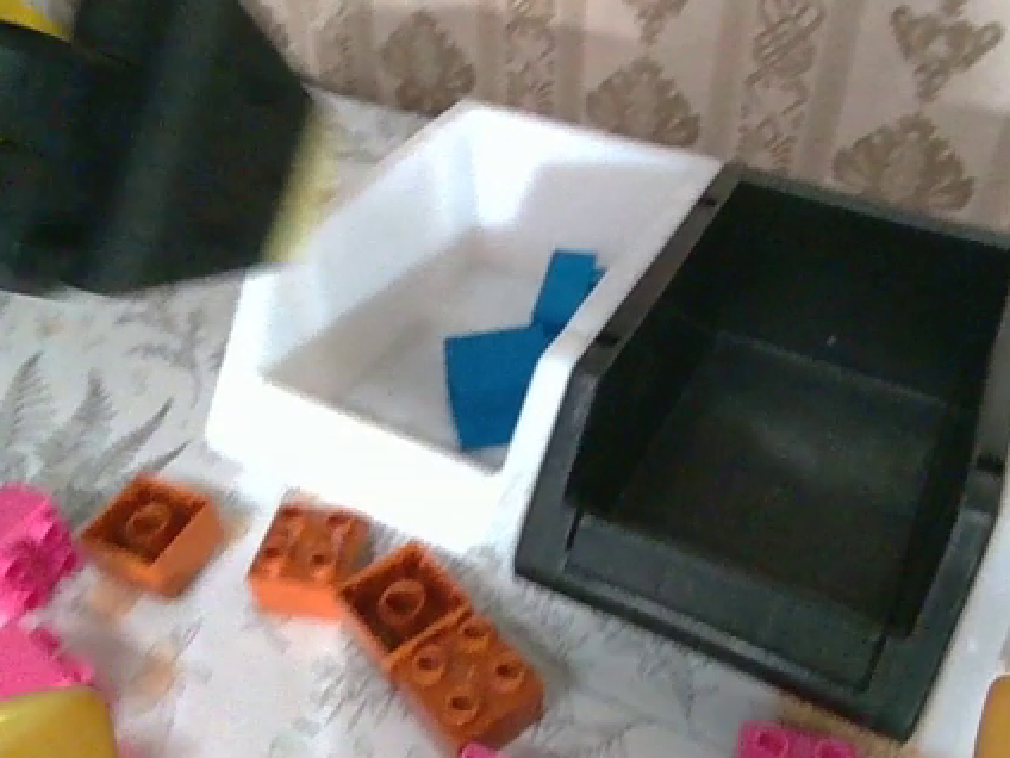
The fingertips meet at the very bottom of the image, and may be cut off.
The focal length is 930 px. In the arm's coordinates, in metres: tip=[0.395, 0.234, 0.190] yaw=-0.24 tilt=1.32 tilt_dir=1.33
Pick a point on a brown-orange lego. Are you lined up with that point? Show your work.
Brown-orange lego: pixel (156, 537)
Spot straight below the gripper: below the image
Error right in the image ≈ -0.125 m
Error up in the image ≈ 0.150 m
Image right, in the arm's axes = (cos(yaw), sin(yaw)) = (cos(-0.24), sin(-0.24)) = (0.971, -0.238)
Image up, in the arm's axes = (-sin(yaw), cos(yaw)) = (0.238, 0.971)
Move = error right · image right + error up · image up = -0.125 · (0.971, -0.238) + 0.150 · (0.238, 0.971) = (-0.086, 0.175) m
Goal = tip + move = (0.395, 0.234) + (-0.086, 0.175) = (0.309, 0.409) m
Distance to move = √((-0.086)² + 0.175²) = 0.195 m
Lined up (within 0.02 m)? 0.195 ≥ 0.02, so no
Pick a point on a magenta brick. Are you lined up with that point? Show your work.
Magenta brick: pixel (8, 556)
Spot straight below the gripper: below the image
Error right in the image ≈ -0.165 m
Error up in the image ≈ 0.137 m
Image right, in the arm's axes = (cos(yaw), sin(yaw)) = (cos(-0.24), sin(-0.24)) = (0.971, -0.238)
Image up, in the arm's axes = (-sin(yaw), cos(yaw)) = (0.238, 0.971)
Move = error right · image right + error up · image up = -0.165 · (0.971, -0.238) + 0.137 · (0.238, 0.971) = (-0.128, 0.172) m
Goal = tip + move = (0.395, 0.234) + (-0.128, 0.172) = (0.267, 0.406) m
Distance to move = √((-0.128)² + 0.172²) = 0.214 m
Lined up (within 0.02 m)? 0.214 ≥ 0.02, so no
